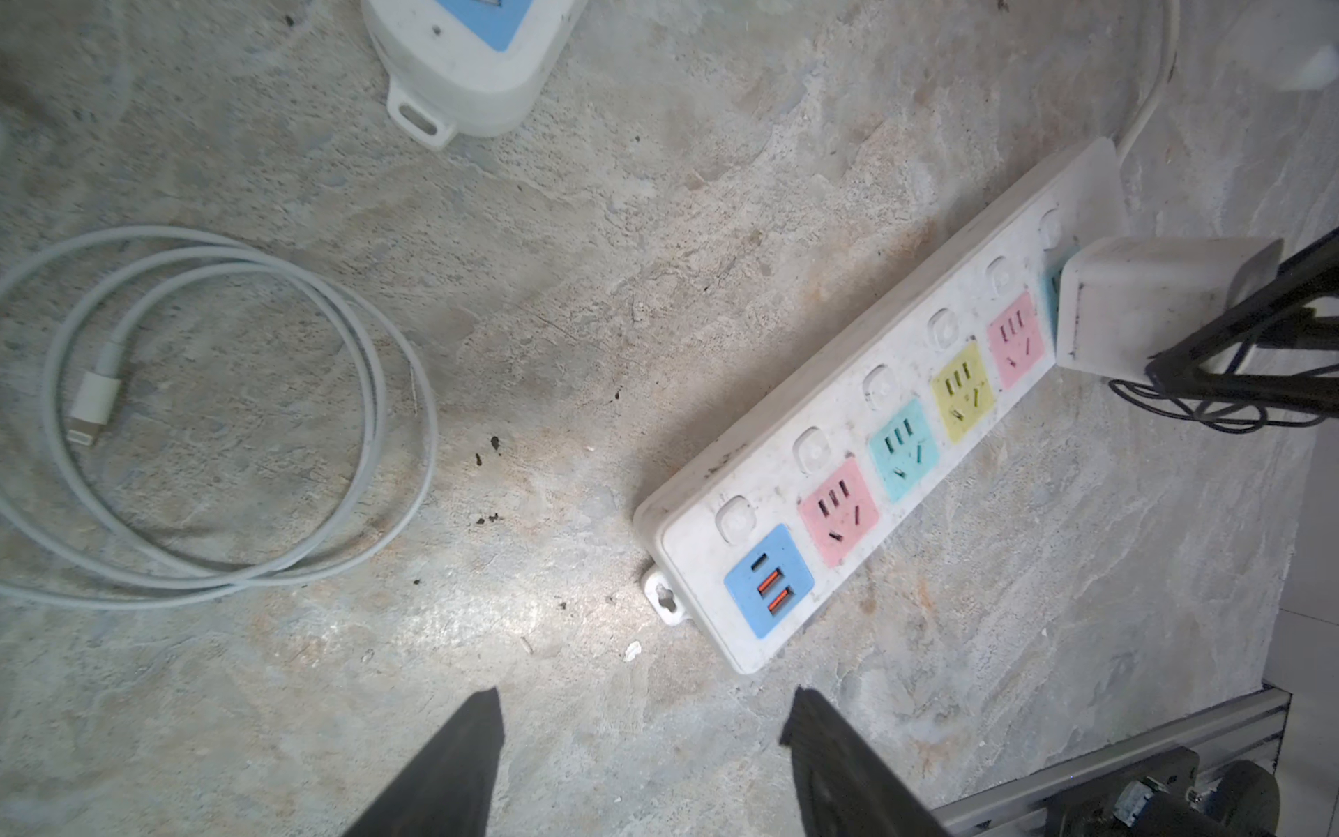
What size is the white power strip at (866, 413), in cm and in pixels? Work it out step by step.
Physical size ~ 31.5 cm
Endpoints: (666, 621), (1115, 157)
Apparent size = sqrt((1115 - 666)**2 + (621 - 157)**2) = 646 px
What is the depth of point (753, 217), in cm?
19.7
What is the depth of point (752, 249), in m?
0.199
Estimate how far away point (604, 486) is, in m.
0.187
